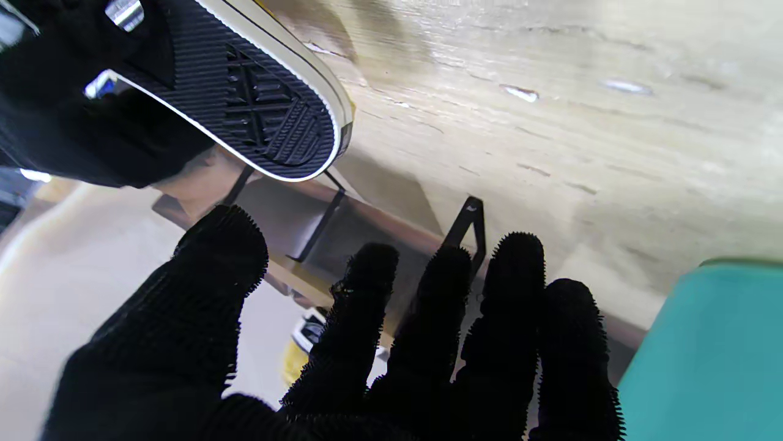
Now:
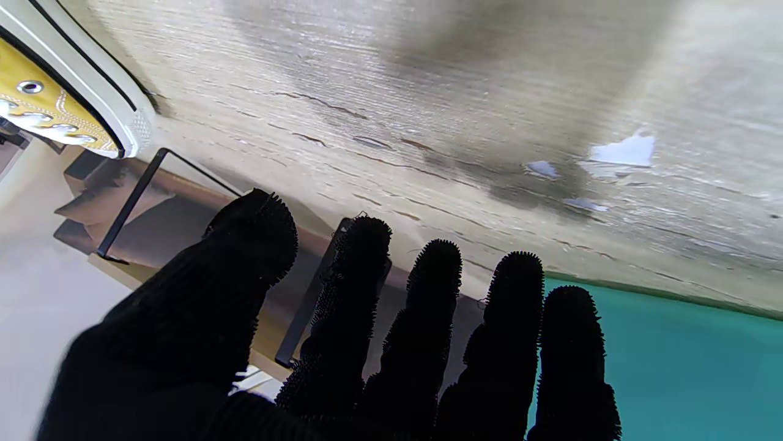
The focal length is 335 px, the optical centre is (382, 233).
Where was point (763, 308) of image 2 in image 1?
out of view
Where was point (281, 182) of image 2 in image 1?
[413, 155]
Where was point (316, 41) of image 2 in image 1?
out of view
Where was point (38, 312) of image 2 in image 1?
[137, 277]
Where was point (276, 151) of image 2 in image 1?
[445, 114]
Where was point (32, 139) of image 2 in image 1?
hidden
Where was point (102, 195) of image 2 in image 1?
[194, 173]
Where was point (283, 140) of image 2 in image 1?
[472, 97]
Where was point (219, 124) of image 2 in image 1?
[389, 84]
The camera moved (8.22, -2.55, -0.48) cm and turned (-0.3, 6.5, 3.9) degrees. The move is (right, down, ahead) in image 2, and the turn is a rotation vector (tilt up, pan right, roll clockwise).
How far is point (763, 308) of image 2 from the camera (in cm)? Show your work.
Match in image 1: out of view, so can't triangulate
Depth by eye ~ 13.0 cm
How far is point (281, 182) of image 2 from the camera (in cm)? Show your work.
Match in image 1: (413, 155)
Lens distortion: small
With the camera's turn undone = (413, 155) rotated by (0.3, -6.5, -3.9) degrees = (370, 153)
Shift in x = 370 - 281 = 89 px
Pixels from centre = 370 - 382 = -12 px
Depth = (focal length * move right - pixels from centre * move ahead) / shift = (335 * 8.22 - (-12) * (-0.48)) / 89 = (2753.7 - 5.76) / 89 = 2747.94 / 89 = 30.9 cm
